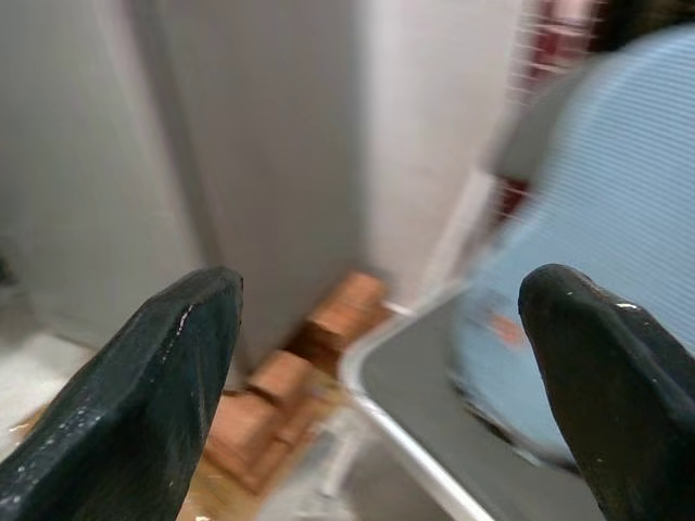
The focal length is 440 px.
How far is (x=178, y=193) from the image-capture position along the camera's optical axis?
54.8 centimetres

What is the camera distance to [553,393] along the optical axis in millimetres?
90

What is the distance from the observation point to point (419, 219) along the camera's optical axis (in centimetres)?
93.3

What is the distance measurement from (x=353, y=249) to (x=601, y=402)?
954mm

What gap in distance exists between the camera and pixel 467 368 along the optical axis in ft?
1.779

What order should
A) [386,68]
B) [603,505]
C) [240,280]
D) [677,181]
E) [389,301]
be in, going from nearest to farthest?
[603,505] → [240,280] → [677,181] → [386,68] → [389,301]

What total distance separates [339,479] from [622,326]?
91.0 cm

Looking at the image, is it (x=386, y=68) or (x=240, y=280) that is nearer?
(x=240, y=280)

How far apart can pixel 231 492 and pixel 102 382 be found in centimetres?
94.5

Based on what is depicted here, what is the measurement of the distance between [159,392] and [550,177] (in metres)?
0.564

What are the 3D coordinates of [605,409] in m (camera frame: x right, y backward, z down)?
(0.043, -0.072, 0.025)

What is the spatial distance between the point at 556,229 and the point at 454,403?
0.247 m

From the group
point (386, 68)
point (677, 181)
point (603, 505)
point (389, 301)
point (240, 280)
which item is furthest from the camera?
point (389, 301)

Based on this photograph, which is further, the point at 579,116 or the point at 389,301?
the point at 389,301

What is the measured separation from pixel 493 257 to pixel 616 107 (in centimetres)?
21.3

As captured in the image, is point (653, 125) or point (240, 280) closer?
point (240, 280)

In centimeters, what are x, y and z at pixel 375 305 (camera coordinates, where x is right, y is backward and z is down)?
(6.9, -103.0, 11.5)

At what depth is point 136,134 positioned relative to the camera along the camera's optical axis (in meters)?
0.484

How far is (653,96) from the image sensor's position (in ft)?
1.482

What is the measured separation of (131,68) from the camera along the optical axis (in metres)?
0.450

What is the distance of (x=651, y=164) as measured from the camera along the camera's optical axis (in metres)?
0.452

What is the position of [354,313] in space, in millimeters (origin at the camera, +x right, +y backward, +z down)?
(19, -964, 124)

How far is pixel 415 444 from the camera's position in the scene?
52.0cm
